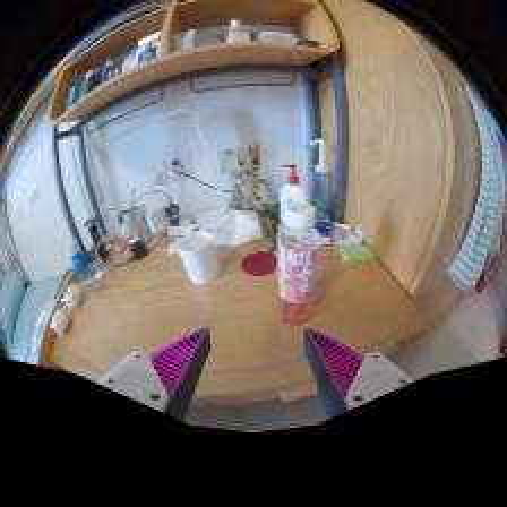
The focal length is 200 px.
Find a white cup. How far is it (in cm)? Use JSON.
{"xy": [200, 259], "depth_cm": 37.5}
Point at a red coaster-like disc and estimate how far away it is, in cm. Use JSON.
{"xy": [259, 265], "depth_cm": 44.8}
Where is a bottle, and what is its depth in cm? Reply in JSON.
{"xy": [295, 241], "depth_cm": 22.7}
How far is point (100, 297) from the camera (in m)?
0.39
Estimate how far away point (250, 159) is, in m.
0.48
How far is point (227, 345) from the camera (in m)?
0.29
